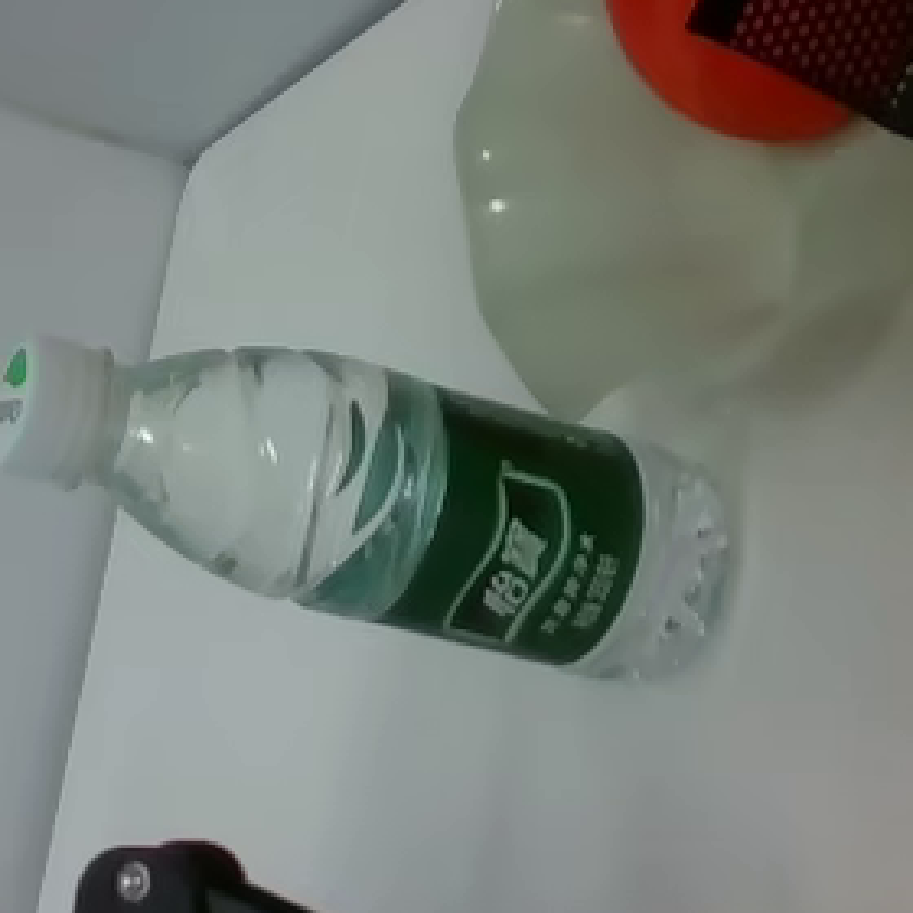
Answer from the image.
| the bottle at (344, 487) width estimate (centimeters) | 5.7 |
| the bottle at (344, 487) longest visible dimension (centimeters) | 17.7 |
